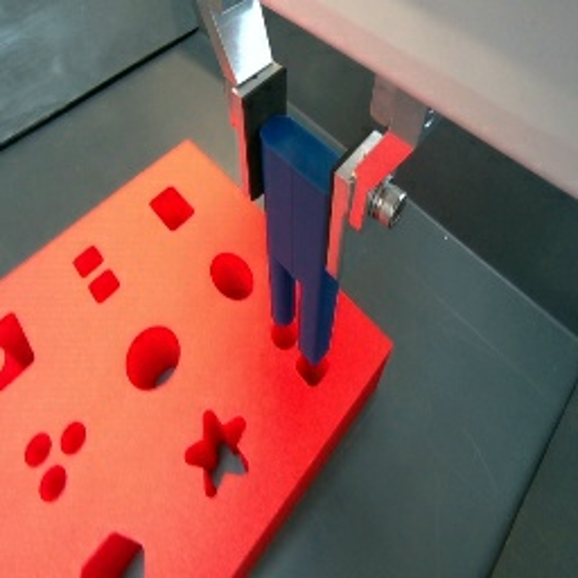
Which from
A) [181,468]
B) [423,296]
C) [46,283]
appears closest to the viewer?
[181,468]

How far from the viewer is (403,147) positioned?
0.10m

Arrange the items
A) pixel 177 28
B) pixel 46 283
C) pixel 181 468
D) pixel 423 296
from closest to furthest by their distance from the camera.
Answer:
pixel 181 468 → pixel 46 283 → pixel 423 296 → pixel 177 28

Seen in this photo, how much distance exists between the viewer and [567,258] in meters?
0.27

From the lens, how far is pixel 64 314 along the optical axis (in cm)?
24.7

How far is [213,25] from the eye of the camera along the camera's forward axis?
119mm

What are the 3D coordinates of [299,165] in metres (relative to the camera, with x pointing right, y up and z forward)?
(0.006, 0.033, 0.127)

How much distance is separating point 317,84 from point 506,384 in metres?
0.29

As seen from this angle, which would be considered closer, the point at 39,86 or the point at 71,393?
the point at 71,393

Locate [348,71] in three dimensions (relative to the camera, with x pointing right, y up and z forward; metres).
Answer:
(0.066, 0.162, 0.348)

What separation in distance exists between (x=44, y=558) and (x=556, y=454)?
317mm

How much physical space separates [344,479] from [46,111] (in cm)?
45.4

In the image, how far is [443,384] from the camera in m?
0.27

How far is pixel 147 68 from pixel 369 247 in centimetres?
35.2

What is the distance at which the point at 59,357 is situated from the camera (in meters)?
0.23

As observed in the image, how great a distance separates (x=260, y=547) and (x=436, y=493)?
0.407 ft

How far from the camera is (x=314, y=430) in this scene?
0.21m

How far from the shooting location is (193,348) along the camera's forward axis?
234 millimetres

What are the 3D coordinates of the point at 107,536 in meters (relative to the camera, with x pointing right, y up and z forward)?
(-0.094, -0.099, 0.187)

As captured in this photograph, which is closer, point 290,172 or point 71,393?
point 290,172

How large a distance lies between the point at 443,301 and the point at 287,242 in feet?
0.68

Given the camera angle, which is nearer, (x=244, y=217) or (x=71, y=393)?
(x=71, y=393)

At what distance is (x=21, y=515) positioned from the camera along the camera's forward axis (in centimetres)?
19.1
